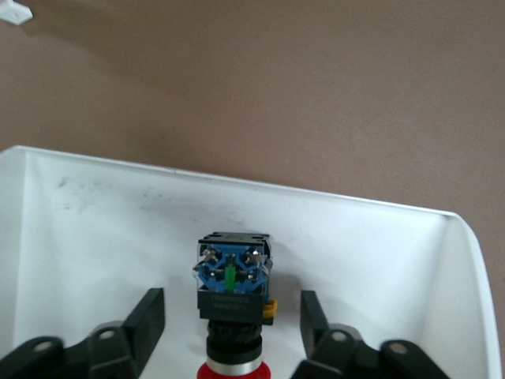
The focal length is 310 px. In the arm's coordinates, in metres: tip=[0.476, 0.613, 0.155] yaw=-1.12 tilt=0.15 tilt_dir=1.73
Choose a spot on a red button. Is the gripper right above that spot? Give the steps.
Red button: at (233, 283)
Spot straight below the gripper: (234, 301)
Error right in the picture ≈ 0.003 m
Error up in the picture ≈ 0.016 m
Picture right, in the arm's axes = (cos(yaw), sin(yaw)) = (cos(-1.12), sin(-1.12)) = (0.436, -0.900)
Picture up, in the arm's axes = (-sin(yaw), cos(yaw)) = (0.900, 0.436)
Move = error right × picture right + error up × picture up = 0.003 × (0.436, -0.900) + 0.016 × (0.900, 0.436) = (0.016, 0.004) m
Target = tip + move = (0.476, 0.613) + (0.016, 0.004) = (0.492, 0.617) m
Length of the move = √(0.016² + 0.004²) = 0.016 m
Lined up (within 0.02 m)? 0.016 < 0.02, so yes
